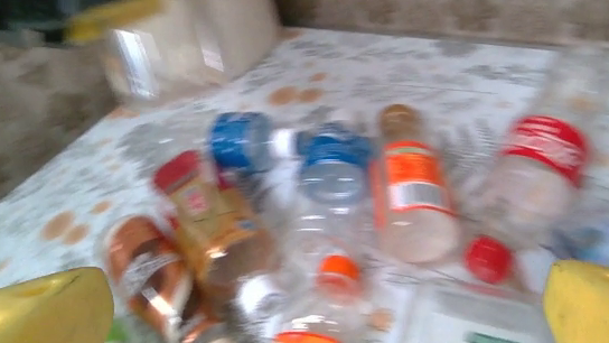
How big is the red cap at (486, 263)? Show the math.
Real size ≈ 2.9 cm
Edges: (477, 277), (500, 242)
Size in pixels = √((500 - 477)² + (277 - 242)²) = 42 px
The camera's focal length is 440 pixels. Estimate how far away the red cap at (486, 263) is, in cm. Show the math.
Depth = focal length × real size / size in pixels = 440 × 2.9 / 42 = 30.4 cm
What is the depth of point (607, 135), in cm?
37.7
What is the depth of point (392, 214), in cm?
30.6
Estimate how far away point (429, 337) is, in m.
0.24
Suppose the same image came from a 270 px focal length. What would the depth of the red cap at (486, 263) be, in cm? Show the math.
Depth = focal length × real size / size in pixels = 270 × 2.9 / 42 = 18.6 cm
